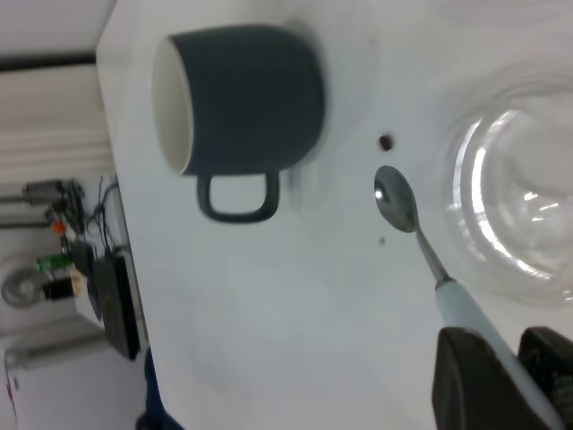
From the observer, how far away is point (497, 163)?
23.1 cm

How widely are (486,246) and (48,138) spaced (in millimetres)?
763

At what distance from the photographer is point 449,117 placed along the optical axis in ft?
0.81

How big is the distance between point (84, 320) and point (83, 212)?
146.8cm

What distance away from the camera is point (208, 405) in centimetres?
66.3

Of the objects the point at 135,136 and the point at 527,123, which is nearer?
the point at 527,123

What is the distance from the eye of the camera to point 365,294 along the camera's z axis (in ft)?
1.07

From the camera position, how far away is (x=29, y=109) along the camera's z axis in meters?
0.83

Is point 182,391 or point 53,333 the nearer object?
point 182,391

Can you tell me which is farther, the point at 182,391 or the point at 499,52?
the point at 182,391

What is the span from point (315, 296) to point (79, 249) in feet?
5.69

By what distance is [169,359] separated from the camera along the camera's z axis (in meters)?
0.79

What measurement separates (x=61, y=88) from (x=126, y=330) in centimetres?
66.1

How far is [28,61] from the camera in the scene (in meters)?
0.88

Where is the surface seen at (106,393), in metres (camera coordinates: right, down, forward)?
(-0.915, 0.908, 2.872)

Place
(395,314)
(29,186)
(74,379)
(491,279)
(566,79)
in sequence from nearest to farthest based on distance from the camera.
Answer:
(566,79)
(491,279)
(395,314)
(29,186)
(74,379)

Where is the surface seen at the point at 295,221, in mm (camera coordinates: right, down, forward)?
(10, 1, 387)

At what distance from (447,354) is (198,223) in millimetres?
476

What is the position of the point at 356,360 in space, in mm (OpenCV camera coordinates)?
(48, 90, 351)

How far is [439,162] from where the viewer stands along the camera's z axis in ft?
0.85

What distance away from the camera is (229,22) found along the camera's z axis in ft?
1.41

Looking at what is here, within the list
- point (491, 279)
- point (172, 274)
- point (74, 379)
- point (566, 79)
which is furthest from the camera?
point (74, 379)

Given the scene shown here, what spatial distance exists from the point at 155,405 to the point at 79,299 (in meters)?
0.57
